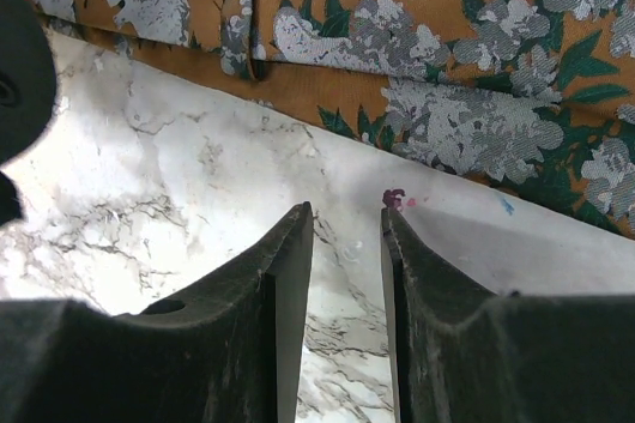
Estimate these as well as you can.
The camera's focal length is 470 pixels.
- my fingertips and the fabric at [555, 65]: how far apart? Use a full sentence.
- The separation between the fingertips and the fabric measures 77 millimeters.
